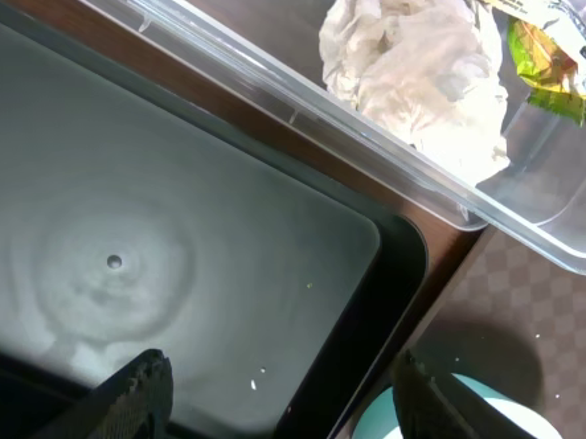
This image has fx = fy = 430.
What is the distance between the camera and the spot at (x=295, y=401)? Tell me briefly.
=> Around 0.253 m.
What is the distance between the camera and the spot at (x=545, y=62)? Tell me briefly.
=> Around 0.197 m.
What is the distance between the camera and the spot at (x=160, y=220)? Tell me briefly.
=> Around 0.226 m.
